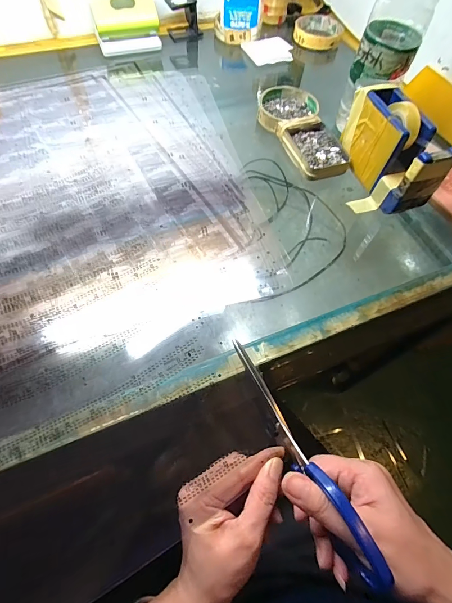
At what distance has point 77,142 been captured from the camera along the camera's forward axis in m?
0.426

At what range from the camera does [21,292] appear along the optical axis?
31.2 cm

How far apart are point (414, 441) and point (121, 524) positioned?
3.222ft

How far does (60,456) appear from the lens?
14.85 inches

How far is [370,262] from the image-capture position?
57.1 cm

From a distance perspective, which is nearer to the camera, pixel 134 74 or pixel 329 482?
pixel 329 482

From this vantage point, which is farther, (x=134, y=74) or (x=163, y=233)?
(x=134, y=74)

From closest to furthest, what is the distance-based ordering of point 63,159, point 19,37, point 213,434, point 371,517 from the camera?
point 371,517
point 63,159
point 213,434
point 19,37

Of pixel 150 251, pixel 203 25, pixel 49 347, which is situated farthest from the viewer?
pixel 203 25

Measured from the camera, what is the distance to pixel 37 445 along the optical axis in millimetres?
253

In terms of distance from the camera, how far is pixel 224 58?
0.633m

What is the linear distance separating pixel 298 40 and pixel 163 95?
295mm

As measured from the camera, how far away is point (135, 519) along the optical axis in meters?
0.408

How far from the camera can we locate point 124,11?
52.3cm

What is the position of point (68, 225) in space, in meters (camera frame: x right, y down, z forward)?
(-0.170, -0.082, 0.352)

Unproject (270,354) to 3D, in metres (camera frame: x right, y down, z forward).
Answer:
(0.042, 0.049, 0.306)

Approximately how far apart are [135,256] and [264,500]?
9.49 inches

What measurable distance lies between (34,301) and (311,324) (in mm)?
267

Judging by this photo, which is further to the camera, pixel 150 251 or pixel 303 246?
pixel 303 246

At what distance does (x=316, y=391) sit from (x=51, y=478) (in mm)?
917

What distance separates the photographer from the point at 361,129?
39.4 cm

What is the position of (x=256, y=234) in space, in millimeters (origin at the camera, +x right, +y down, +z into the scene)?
(34, -75, 366)

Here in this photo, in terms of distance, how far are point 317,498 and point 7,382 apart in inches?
10.17
